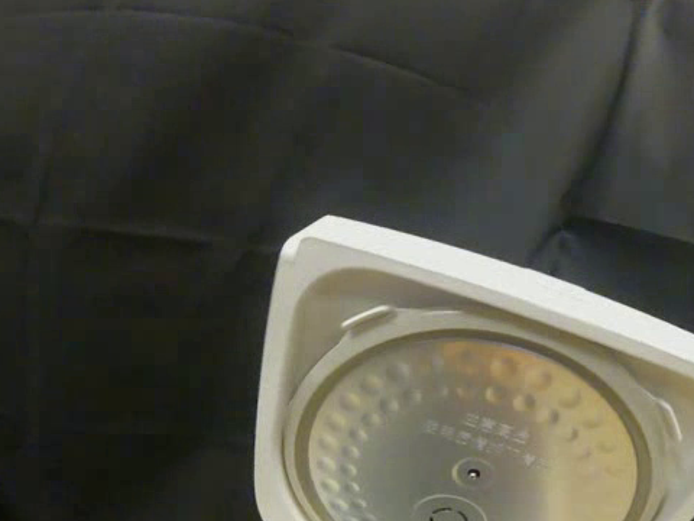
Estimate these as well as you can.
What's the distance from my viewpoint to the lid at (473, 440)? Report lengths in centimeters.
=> 17.1 centimetres.
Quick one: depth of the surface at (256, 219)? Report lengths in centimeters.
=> 74.4 centimetres.
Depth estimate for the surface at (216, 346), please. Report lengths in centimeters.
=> 76.4 centimetres.
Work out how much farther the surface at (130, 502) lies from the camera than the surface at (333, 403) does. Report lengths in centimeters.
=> 54.2 centimetres.
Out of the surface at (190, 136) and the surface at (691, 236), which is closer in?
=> The surface at (691, 236).
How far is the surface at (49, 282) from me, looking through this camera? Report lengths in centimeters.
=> 63.1 centimetres.
